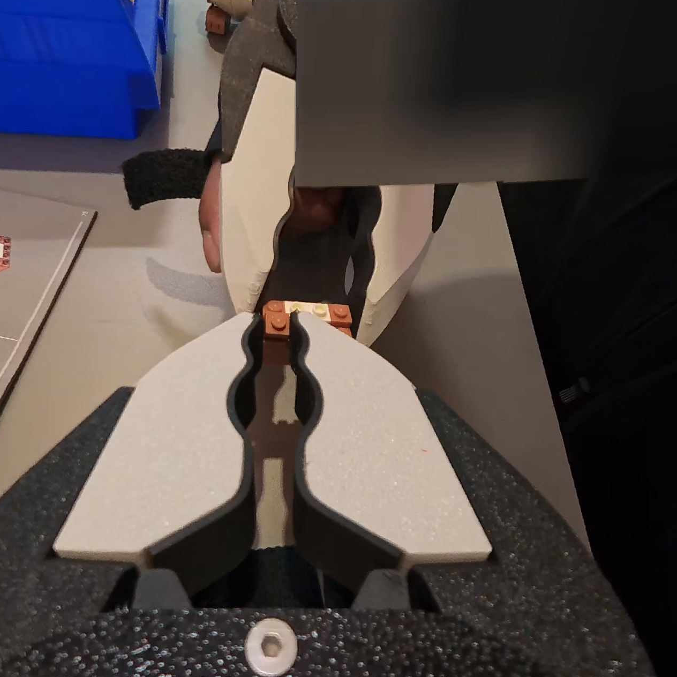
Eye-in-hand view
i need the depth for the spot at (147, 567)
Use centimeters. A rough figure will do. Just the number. 6
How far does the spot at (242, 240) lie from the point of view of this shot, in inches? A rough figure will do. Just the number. 6
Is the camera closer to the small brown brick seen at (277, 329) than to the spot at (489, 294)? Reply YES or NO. YES
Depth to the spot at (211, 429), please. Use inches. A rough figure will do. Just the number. 3
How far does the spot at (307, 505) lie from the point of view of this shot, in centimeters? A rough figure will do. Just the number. 7
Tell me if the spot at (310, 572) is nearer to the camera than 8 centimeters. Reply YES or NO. NO
